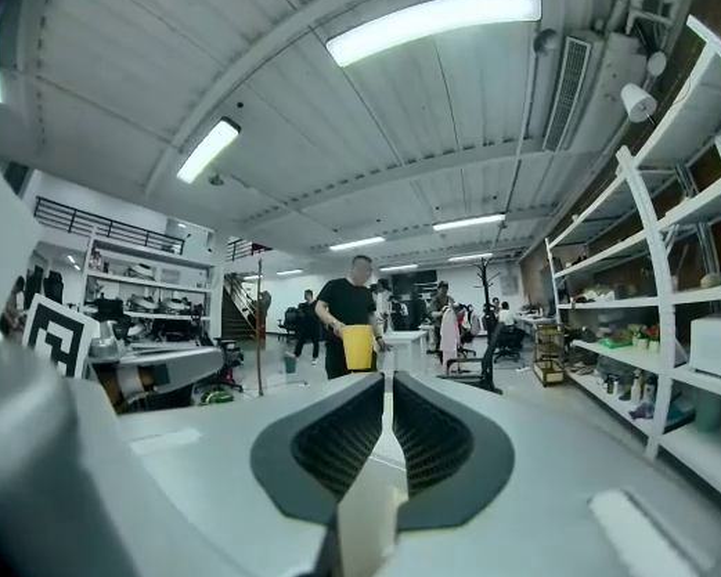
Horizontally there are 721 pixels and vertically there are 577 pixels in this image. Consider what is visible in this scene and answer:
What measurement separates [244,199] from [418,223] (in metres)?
3.268

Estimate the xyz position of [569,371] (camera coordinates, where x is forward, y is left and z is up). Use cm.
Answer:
(171.6, -247.4, -107.3)

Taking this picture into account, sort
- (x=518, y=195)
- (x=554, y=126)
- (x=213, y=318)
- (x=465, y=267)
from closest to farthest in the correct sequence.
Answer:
(x=554, y=126)
(x=518, y=195)
(x=213, y=318)
(x=465, y=267)

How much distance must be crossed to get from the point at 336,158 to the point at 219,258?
9.508ft

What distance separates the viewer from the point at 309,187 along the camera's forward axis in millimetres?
2879

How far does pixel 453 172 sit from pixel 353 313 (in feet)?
7.532

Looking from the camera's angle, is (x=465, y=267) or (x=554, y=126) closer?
(x=554, y=126)

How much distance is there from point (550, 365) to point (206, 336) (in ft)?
15.690

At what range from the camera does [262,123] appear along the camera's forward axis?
5.503 feet

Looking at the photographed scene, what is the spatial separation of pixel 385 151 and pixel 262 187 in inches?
74.05

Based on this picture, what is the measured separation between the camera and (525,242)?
3.836 meters

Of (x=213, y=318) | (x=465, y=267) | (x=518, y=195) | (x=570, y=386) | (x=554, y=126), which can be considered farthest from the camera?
(x=465, y=267)

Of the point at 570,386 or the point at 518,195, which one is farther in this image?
the point at 518,195

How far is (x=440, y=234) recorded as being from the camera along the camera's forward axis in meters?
4.154

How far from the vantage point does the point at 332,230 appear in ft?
14.222

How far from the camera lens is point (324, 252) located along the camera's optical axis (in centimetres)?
457.2

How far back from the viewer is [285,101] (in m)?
1.452

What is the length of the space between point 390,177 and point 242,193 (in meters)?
2.296

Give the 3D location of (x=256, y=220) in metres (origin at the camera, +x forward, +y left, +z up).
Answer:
(3.746, 2.012, 1.265)

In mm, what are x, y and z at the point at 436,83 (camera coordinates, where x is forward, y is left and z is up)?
(1205, -578, 1705)

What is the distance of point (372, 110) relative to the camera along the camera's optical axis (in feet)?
5.097

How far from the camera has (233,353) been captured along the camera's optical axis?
267.7 cm

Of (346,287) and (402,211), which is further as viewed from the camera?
(402,211)
